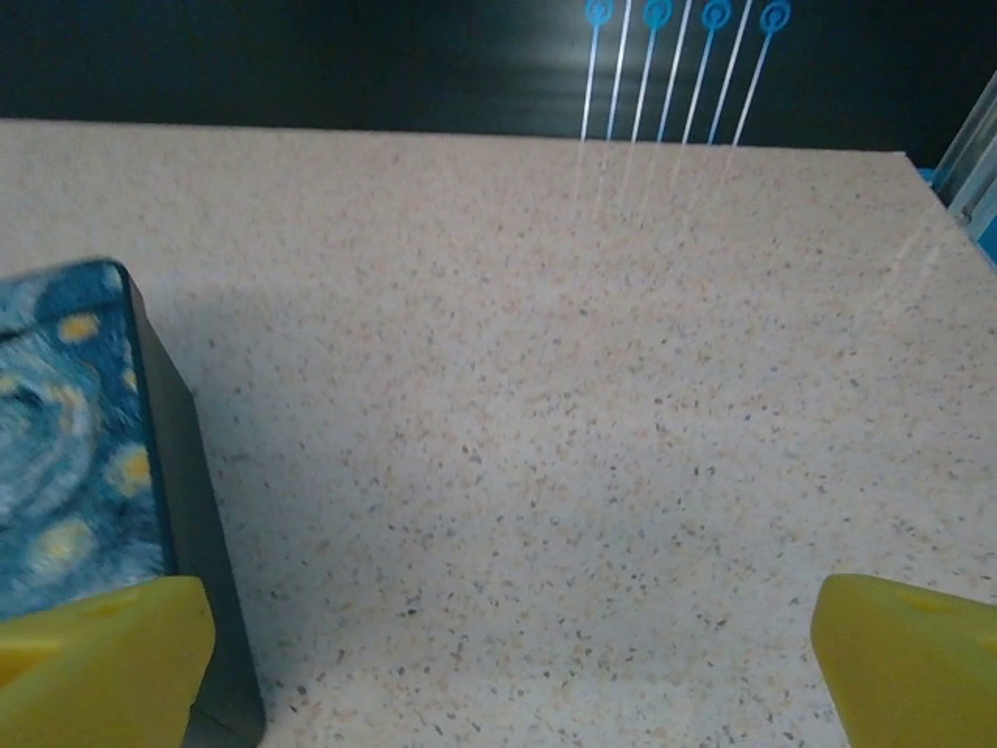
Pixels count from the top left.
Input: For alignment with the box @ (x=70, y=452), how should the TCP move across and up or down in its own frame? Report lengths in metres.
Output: Left 0.12 m / down 0.02 m.
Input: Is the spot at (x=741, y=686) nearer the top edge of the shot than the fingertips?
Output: No.
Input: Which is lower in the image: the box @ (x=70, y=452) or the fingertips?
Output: The fingertips.
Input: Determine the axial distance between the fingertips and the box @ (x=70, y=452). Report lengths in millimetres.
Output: Around 76 mm.
